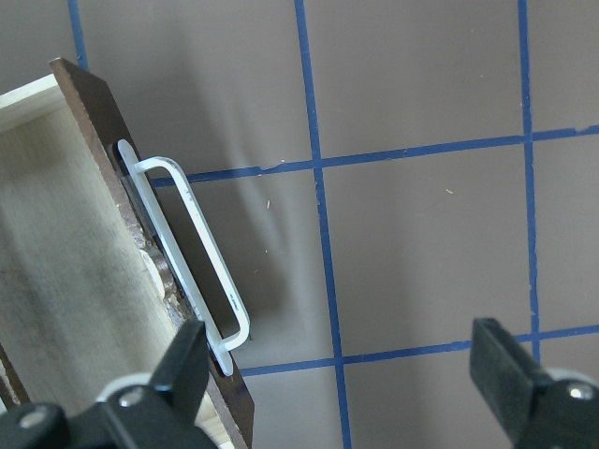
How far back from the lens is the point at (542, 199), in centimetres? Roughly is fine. 50 cm
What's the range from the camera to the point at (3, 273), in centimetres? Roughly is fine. 43 cm
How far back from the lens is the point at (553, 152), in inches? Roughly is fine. 19 in
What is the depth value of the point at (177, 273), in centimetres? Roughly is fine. 33 cm
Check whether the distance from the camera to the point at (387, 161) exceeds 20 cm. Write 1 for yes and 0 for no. 1
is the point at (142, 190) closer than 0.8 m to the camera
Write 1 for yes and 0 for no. 1
